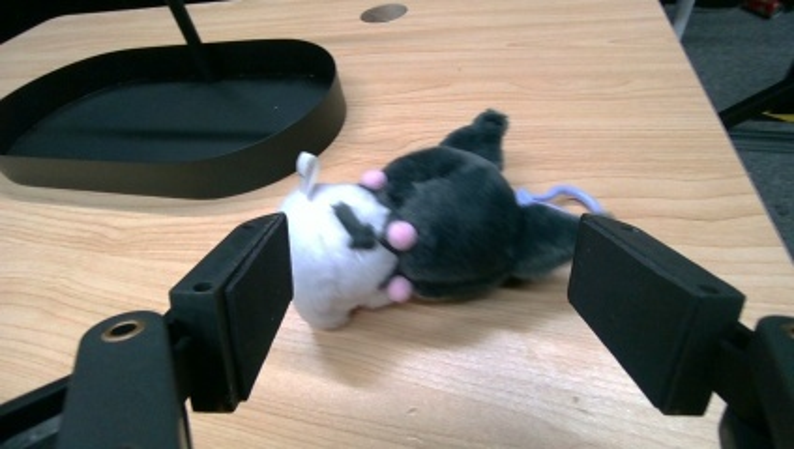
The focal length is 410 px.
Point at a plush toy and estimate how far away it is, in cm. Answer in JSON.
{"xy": [426, 232], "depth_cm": 15.2}
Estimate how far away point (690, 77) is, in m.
0.26
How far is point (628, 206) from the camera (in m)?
0.20
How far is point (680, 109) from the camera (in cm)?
24.2
